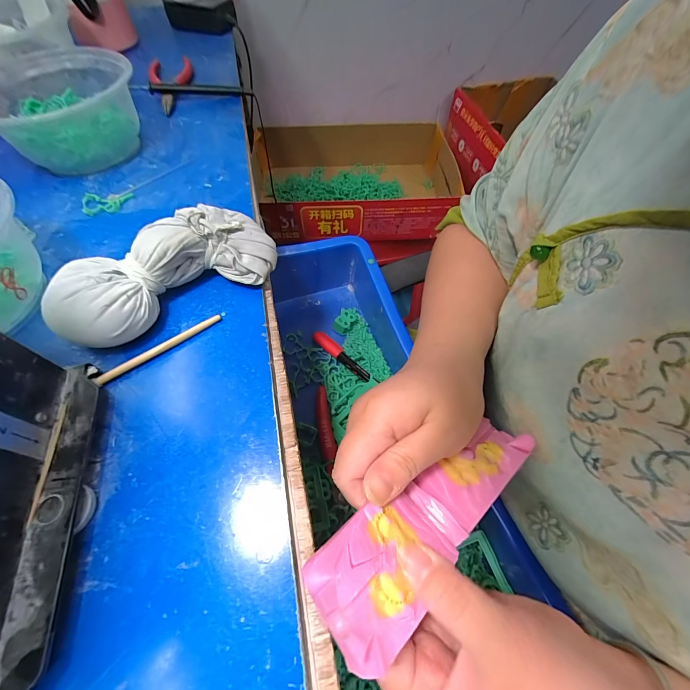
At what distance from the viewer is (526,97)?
828 mm

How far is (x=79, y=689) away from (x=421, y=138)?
0.90 m

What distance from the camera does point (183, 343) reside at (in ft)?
0.69

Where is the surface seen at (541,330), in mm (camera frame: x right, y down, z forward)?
(120, -9, 197)

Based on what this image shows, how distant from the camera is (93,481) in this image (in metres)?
0.17

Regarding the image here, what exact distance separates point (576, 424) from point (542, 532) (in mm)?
93

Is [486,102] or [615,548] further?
[486,102]

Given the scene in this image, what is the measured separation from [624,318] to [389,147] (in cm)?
72.6

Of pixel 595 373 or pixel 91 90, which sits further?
pixel 91 90

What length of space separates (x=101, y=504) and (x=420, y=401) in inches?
6.76

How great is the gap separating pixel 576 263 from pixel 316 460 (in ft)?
0.83

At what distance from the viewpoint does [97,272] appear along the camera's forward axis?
0.19 m

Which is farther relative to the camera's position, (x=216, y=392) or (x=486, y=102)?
(x=486, y=102)

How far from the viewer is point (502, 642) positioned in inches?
4.87

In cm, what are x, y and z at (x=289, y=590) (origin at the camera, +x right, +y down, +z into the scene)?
(-2.5, 11.1, 14.7)

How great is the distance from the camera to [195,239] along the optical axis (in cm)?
20.8

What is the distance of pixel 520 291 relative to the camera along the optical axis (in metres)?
0.23

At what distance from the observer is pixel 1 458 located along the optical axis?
0.14 meters

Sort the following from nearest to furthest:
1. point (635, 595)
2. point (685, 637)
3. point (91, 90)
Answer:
point (685, 637)
point (635, 595)
point (91, 90)

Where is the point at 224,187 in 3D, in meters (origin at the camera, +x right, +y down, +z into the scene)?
(-0.109, -0.143, 0.293)

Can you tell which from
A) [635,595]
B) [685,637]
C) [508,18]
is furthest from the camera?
[508,18]

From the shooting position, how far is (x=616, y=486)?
173 mm

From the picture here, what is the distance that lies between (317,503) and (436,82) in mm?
959
